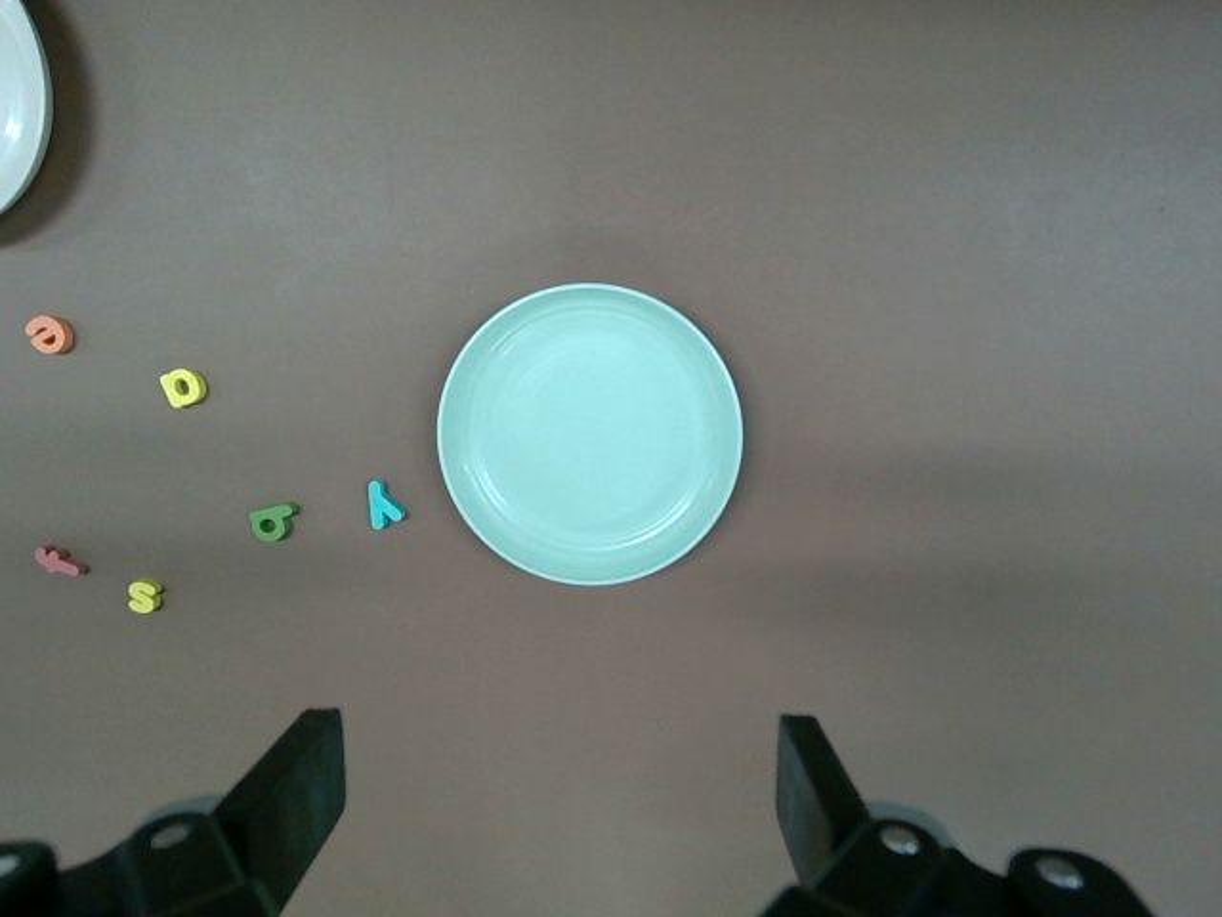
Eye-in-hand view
To be in the horizontal centre of the wrist-camera image, the yellow stemmed letter seen at 184,388 would need to be nudged to the right.
To be horizontally centred in the photo, the olive-green letter seen at 273,520 would need to move right.
Taking the green plate seen at 589,436 as reference, the olive-green letter seen at 273,520 appears on the left side in the photo.
